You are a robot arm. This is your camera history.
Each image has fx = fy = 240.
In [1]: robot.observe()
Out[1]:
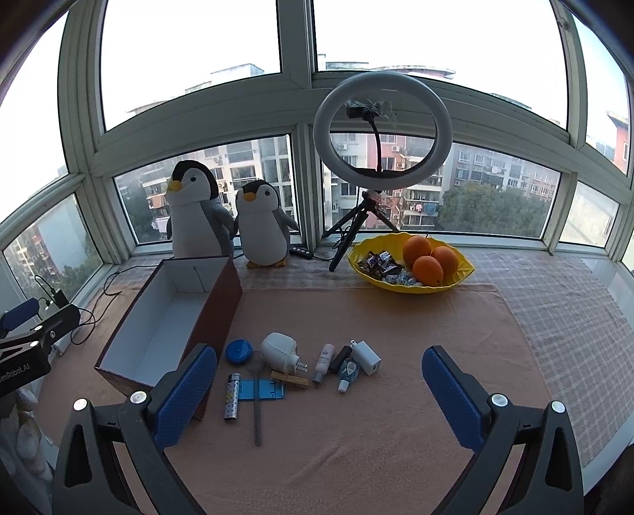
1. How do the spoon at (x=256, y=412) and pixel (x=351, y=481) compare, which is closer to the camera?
pixel (x=351, y=481)
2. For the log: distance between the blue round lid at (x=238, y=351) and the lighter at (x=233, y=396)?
90 mm
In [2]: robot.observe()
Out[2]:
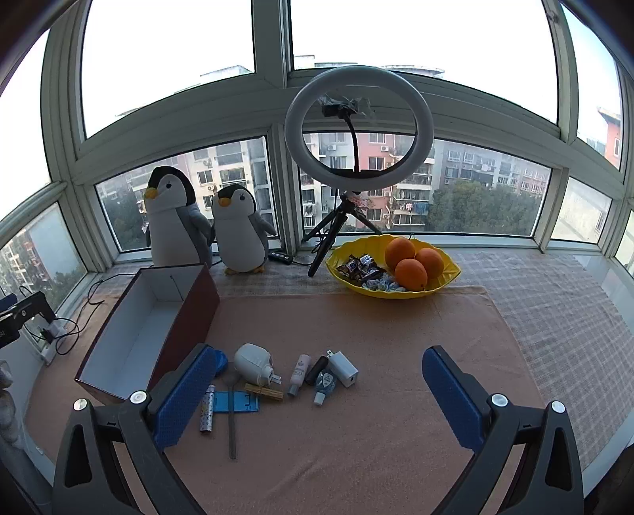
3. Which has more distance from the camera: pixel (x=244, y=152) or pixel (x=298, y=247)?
pixel (x=298, y=247)
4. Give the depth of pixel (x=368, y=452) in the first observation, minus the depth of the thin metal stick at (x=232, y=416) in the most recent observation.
-42 mm
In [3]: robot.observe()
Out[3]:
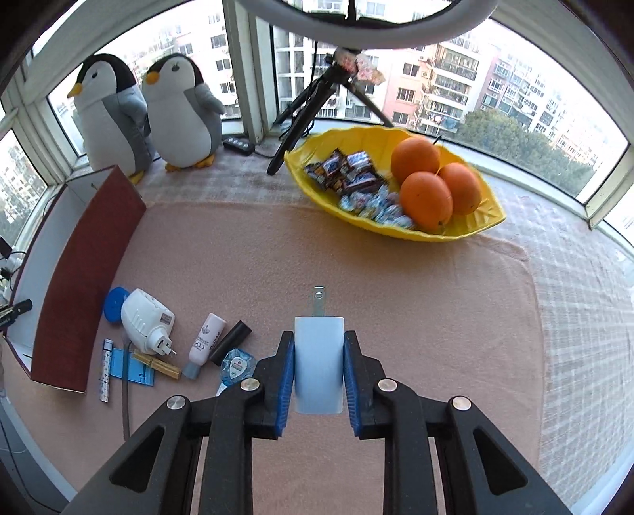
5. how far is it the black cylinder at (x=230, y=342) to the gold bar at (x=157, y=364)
91 mm
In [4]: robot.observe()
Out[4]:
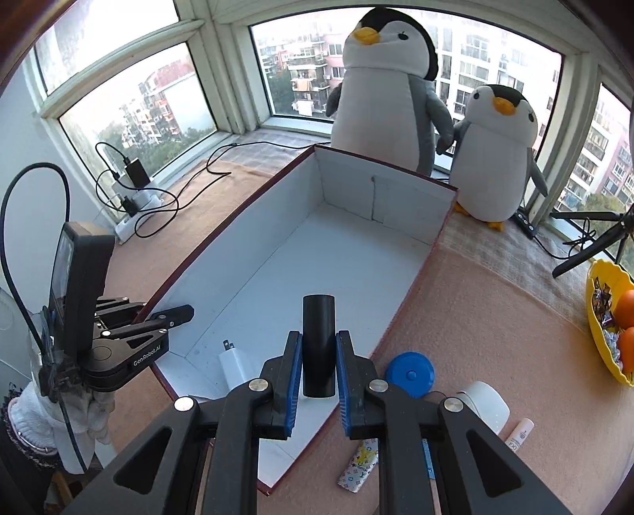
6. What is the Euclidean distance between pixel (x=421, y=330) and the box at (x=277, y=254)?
206 mm
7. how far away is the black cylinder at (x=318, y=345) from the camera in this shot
116 mm
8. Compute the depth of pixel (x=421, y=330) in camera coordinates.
249 mm
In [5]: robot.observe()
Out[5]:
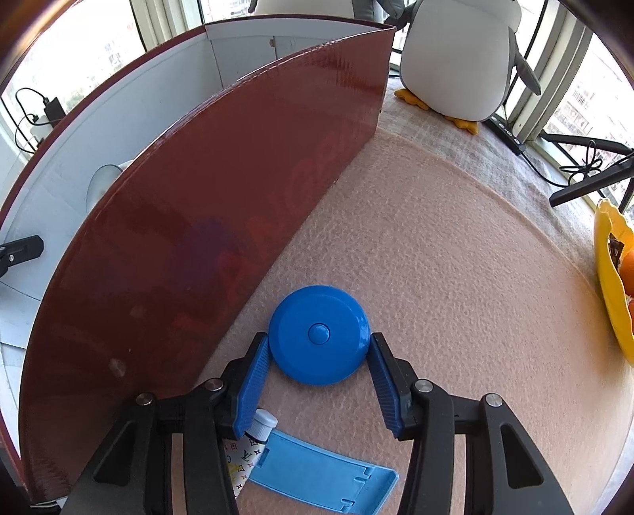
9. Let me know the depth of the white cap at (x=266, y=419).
101 mm
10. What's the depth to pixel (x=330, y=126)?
107 mm
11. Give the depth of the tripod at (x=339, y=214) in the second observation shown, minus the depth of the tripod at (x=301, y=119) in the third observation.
250 mm
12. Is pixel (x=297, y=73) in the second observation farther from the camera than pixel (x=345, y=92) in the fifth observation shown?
yes
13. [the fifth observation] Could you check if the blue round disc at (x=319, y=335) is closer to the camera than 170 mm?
yes
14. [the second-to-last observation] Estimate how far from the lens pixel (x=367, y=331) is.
257 mm
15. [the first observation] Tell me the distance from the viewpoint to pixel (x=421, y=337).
423 mm
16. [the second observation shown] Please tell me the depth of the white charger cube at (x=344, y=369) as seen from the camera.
344 mm
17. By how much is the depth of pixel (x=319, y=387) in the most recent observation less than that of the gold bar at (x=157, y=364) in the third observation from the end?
88 mm
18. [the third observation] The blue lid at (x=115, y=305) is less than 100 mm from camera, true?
no
